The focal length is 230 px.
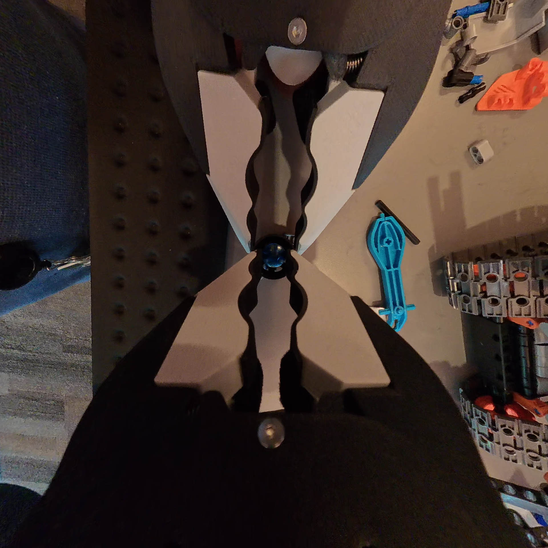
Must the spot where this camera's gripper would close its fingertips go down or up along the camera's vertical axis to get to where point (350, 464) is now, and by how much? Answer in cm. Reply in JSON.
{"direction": "down", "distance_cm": 5.2}

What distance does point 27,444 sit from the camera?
4.834ft

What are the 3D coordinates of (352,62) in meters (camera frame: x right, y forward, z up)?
(0.028, 0.082, 0.075)

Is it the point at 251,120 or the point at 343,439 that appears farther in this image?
the point at 251,120

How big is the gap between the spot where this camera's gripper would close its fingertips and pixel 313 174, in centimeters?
5.4

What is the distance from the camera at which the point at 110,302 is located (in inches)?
6.85

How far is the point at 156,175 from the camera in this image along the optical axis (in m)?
0.158

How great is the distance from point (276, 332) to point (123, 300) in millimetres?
123

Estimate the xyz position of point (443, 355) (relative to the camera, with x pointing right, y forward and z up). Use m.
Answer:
(0.150, 0.202, -0.071)

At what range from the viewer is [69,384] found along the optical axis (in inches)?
55.25

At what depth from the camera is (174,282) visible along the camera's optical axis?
0.171 m

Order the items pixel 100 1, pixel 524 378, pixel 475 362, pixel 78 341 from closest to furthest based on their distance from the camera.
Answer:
pixel 100 1 < pixel 524 378 < pixel 475 362 < pixel 78 341

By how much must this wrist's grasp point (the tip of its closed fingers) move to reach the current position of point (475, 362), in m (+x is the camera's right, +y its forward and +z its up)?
(0.174, 0.046, -0.091)

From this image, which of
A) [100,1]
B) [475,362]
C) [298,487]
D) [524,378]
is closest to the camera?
[298,487]

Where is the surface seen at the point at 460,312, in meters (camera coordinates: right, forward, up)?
(0.159, 0.195, -0.033)

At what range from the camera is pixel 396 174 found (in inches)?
6.96

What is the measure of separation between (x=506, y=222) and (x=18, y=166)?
34.0 centimetres

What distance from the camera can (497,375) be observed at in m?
0.174

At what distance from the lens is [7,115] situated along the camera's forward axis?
5.03 inches

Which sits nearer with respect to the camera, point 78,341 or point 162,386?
point 162,386

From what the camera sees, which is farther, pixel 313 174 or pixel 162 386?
pixel 313 174

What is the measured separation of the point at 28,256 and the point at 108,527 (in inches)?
7.75

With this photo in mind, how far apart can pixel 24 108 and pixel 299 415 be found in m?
0.216

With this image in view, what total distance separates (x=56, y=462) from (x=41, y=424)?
0.935ft

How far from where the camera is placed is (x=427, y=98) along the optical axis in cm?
16.7

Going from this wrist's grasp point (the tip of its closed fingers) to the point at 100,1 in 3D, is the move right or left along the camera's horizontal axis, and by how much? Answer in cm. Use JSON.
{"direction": "left", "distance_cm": 10.6}

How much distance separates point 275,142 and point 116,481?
19.2 centimetres
